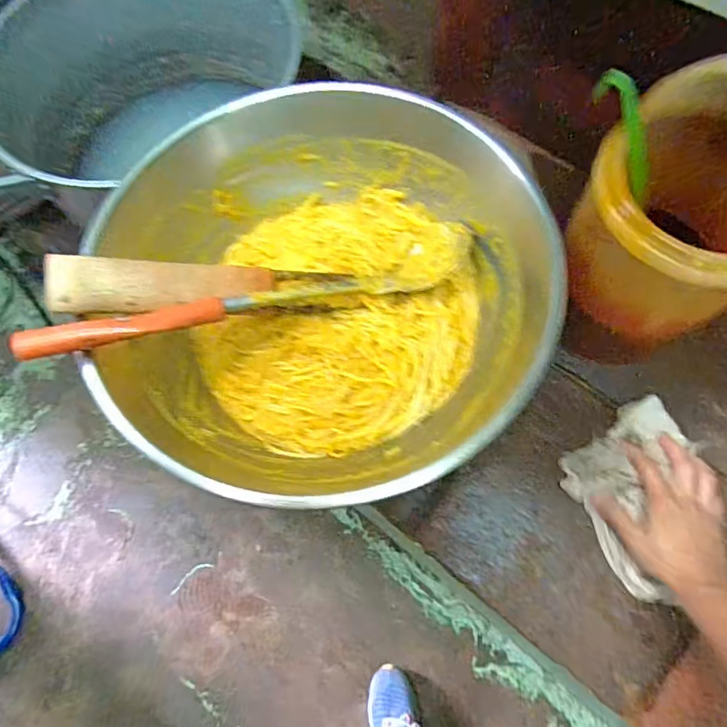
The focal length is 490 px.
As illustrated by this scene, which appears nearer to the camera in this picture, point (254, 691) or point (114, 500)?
point (254, 691)

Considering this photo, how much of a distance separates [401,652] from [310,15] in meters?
1.283

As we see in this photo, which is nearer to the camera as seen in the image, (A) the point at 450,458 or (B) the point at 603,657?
(A) the point at 450,458

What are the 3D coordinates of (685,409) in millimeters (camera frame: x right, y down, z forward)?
(394, 57, 603)

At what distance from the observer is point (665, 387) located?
0.620m

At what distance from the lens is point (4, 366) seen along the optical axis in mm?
1343

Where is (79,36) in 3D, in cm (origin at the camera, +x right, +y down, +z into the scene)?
(-45.6, -52.5, 79.0)

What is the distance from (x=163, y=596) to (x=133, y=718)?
24.1 cm

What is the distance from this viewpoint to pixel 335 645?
3.591 ft

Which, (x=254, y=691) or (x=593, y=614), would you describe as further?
(x=254, y=691)

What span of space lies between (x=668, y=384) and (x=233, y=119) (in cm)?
61.6

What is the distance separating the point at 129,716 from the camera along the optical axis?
105.7cm

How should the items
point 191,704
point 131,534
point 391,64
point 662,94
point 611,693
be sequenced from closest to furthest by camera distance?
point 662,94 → point 611,693 → point 391,64 → point 191,704 → point 131,534

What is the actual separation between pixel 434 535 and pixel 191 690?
83.5 centimetres

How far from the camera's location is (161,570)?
1.151 meters

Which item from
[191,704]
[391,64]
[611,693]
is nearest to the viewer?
[611,693]

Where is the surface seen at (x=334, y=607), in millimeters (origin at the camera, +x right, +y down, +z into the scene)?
(-66, 554, 1118)

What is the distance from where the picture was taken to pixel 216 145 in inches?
22.51

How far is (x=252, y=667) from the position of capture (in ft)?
3.558

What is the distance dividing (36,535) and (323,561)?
2.216ft

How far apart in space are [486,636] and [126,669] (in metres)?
0.793

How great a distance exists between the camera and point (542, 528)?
56.3cm

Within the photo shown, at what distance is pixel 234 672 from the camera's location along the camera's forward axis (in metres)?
1.080
